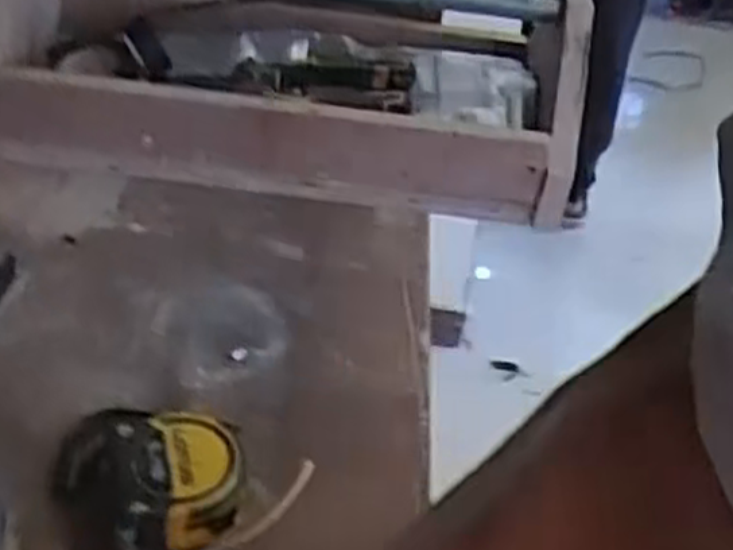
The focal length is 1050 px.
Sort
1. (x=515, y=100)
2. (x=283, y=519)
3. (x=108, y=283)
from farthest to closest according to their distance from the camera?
(x=515, y=100)
(x=108, y=283)
(x=283, y=519)

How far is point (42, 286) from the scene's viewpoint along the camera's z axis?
2.143ft

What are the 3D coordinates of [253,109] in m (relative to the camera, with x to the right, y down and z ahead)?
(-0.080, -0.117, 0.733)

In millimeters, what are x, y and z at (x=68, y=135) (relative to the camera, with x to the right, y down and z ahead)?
(-218, -102, 752)

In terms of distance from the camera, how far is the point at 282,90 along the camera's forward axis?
771 mm

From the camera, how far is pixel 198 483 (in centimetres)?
50.4

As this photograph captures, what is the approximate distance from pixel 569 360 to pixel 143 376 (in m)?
1.607

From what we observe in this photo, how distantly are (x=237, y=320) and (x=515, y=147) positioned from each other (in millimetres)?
234

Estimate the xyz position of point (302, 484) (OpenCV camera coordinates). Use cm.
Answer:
(-3.1, 10.2, 51.2)

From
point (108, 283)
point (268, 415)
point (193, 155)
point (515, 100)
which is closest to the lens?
point (268, 415)

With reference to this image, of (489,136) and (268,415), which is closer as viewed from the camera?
(268,415)

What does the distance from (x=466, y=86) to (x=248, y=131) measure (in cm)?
18.0

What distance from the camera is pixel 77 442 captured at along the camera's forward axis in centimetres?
54.6

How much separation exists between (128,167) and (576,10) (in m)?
0.349

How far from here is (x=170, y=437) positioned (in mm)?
517

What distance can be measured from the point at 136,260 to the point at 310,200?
0.143 m

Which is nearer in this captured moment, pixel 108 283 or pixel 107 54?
pixel 108 283

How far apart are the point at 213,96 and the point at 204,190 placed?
72 mm

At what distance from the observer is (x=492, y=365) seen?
2.077 metres

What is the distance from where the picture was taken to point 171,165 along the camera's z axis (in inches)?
29.77

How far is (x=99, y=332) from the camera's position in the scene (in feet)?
2.072

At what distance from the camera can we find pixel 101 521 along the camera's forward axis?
50.3 cm

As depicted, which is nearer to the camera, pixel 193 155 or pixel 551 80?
pixel 193 155
